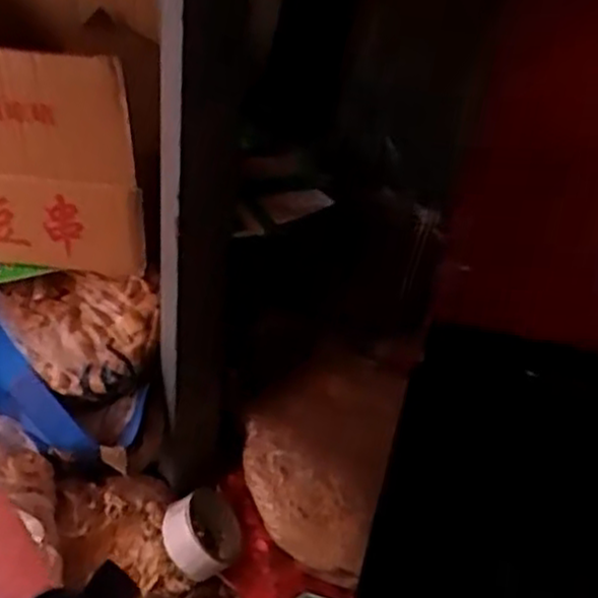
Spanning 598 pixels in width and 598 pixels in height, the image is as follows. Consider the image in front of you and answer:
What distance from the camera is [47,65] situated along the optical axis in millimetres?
598

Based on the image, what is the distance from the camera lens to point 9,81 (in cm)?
61.2

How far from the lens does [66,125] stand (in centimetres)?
63.9

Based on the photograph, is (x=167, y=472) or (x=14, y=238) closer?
(x=14, y=238)

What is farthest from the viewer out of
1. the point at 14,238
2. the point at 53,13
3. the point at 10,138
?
the point at 53,13

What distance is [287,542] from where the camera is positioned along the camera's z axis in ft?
2.681

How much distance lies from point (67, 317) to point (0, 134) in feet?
0.676

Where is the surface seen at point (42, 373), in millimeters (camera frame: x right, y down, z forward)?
(-252, 73, 745)

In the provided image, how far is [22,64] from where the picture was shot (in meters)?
0.598

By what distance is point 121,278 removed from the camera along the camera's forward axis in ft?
2.591

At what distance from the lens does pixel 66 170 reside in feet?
2.192

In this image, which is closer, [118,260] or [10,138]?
[10,138]

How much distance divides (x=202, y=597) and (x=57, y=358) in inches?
12.81

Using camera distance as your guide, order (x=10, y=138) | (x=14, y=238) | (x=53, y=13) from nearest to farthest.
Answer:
(x=10, y=138), (x=14, y=238), (x=53, y=13)

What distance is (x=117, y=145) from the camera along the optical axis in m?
0.654

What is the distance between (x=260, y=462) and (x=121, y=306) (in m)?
0.228

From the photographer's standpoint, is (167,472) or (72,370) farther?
(167,472)

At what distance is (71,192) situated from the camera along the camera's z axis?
2.244 feet

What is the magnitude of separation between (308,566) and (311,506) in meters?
0.062

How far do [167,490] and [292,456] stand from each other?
0.469ft

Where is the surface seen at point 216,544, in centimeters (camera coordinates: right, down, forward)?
(-8.8, 26.3, 82.4)

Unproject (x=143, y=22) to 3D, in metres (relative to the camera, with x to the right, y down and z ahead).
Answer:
(-0.167, -0.295, 0.836)
